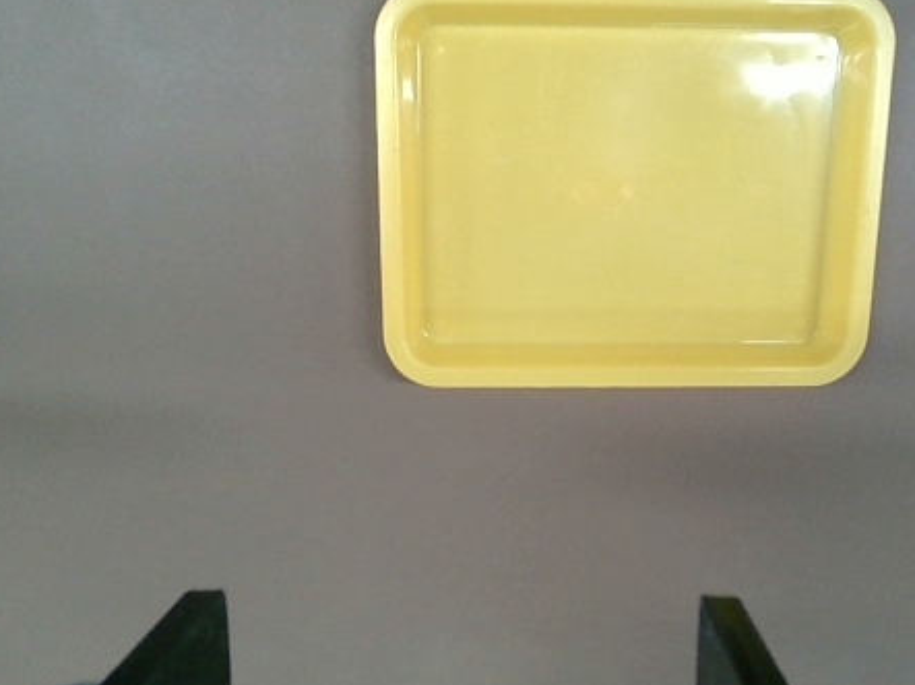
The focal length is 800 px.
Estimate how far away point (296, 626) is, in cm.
61.3
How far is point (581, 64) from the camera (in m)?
0.534
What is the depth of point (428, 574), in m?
0.606
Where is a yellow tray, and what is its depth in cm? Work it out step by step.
Location: (630, 170)
Opposite edges: (381, 182), (880, 182)
Span in pixels = 880 − 381 = 499 px
True span ≈ 33.1 cm
Distance = focal length × true span ÷ span in pixels = 800 × 33.1 ÷ 499 = 53.1 cm
